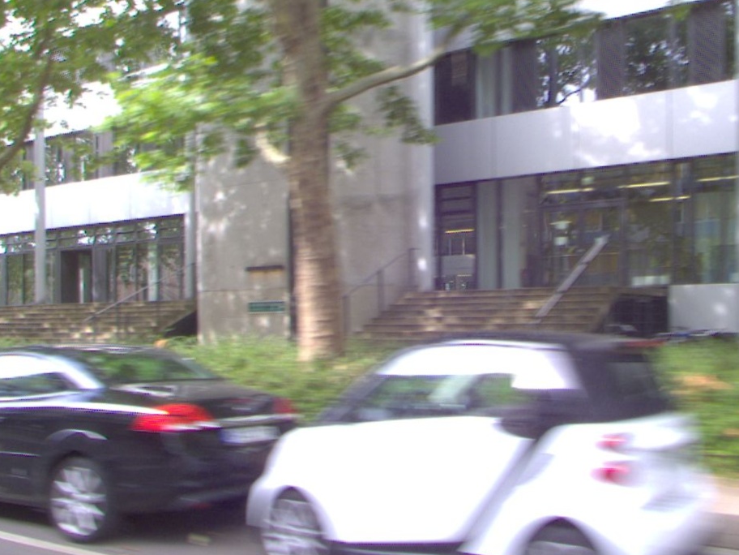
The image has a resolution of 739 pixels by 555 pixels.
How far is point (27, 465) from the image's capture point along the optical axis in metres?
6.33

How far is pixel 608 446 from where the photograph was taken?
3.86m

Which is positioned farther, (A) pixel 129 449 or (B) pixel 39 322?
(B) pixel 39 322

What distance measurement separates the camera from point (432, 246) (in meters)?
19.5

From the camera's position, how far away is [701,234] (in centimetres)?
2024

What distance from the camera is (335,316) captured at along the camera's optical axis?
416 inches

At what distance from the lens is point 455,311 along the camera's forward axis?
17.6m

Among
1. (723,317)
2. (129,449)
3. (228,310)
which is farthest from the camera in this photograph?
(228,310)

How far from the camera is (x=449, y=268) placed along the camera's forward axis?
85.5ft

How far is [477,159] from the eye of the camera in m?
23.2

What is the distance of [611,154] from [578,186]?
19.1ft

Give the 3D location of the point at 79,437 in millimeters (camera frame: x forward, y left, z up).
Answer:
(6016, 2119, -1140)

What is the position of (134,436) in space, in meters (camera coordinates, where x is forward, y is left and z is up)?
(5.96, 1.70, -1.13)

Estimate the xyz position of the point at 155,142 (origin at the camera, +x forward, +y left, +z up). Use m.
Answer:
(10.99, 2.82, 1.71)

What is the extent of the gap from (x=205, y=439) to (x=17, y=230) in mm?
33773

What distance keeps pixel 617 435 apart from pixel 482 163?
19.7m

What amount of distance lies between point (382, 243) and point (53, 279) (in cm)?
2057

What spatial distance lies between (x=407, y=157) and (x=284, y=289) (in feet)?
14.9

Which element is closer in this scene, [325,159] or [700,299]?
[325,159]

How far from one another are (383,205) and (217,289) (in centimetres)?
548

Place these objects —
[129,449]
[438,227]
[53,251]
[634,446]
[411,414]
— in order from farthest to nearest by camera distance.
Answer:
1. [53,251]
2. [438,227]
3. [129,449]
4. [411,414]
5. [634,446]

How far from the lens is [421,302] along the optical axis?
1888cm

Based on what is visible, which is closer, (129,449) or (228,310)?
(129,449)
